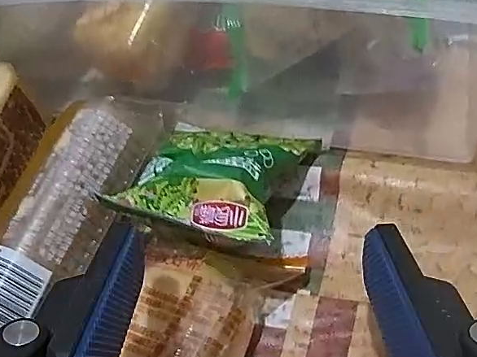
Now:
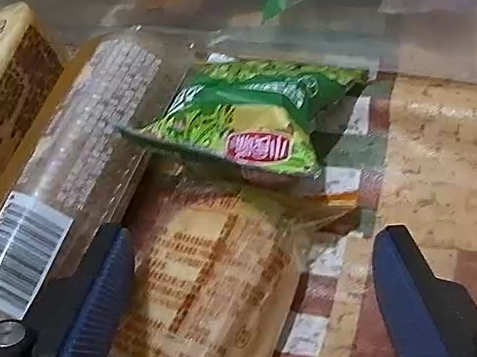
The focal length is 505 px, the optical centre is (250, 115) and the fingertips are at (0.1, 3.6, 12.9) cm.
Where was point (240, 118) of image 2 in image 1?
[203, 190]
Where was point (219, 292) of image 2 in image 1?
[184, 344]
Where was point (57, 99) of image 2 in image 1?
[39, 162]
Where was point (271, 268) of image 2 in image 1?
[229, 324]
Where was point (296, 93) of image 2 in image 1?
[254, 167]
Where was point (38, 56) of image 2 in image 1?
[22, 115]
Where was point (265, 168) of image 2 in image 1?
[225, 234]
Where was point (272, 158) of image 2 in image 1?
[231, 226]
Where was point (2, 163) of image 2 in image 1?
out of view
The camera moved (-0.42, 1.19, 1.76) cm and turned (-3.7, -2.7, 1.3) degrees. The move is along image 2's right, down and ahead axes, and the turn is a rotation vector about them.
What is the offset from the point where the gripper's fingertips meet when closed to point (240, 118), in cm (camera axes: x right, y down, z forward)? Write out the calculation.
Match in image 1: (203, 190)
Lens distortion: small
With the camera's turn undone = (203, 190) rotated by (3.7, 2.7, -1.3) degrees = (229, 158)
Parallax in y = 158 - 118 = 40 px
Pixels from centre = 158 - 115 = 43 px
Depth = (focal length * move down - pixels from centre * move ahead) / parallax = (505 * 1.19 - 43 * 1.76) / 40 = (600.95 - 75.68) / 40 = 525.27 / 40 = 13.1 cm
Right of the camera = (x - centre x) * depth / focal length = (240 - 250) * 13.1 / 505 = -0.3 cm
Down from the camera = (y - centre y) * depth / focal length = (118 - 115) * 13.1 / 505 = 0.1 cm
From the fingertips = (right, down, depth) - fingertips = (-0.3, 0.1, 13.1) - (0.1, 3.6, 12.9) = (-0.4, -3.5, 0.2) cm
Would closing now pinch that exact spot? no
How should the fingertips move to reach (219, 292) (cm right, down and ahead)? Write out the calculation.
Match in image 1: (184, 344)
Lens distortion: too large to triangulate
Depth ~ 10.8 cm
Right of the camera ~ -0.7 cm
Down from the camera ~ 4.0 cm
From the fingertips = (right, down, depth) - fingertips = (-0.7, 4.0, 10.8) - (0.1, 3.6, 12.9) = (-0.8, 0.4, -2.1) cm
Would closing now pinch that exact spot? yes
